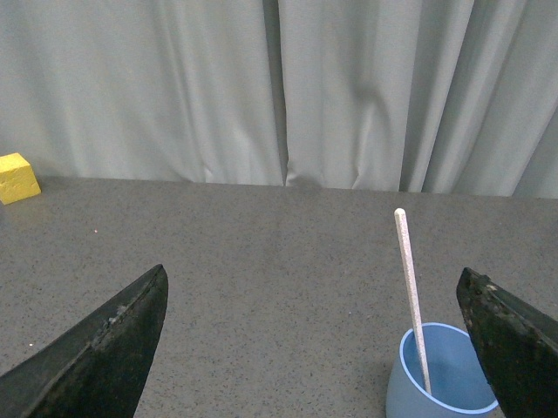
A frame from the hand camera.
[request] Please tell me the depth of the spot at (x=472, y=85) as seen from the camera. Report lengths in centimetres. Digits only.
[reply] 59
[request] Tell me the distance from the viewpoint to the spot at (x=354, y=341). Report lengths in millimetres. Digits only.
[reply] 402
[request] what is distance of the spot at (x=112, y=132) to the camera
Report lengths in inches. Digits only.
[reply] 25
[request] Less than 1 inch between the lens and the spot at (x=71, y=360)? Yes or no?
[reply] No
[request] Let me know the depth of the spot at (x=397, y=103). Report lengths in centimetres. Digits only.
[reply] 59
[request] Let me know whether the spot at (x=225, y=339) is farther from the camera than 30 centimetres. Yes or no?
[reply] Yes
